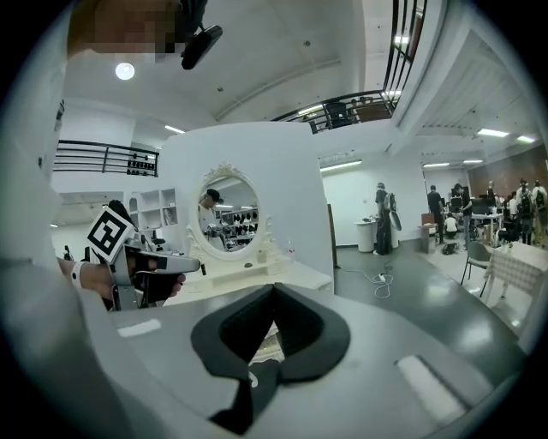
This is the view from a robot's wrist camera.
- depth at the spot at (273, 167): 103.0 cm
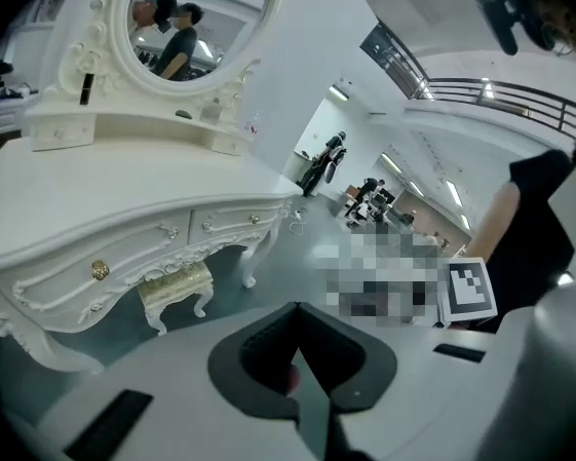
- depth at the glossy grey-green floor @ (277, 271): 130.1 cm
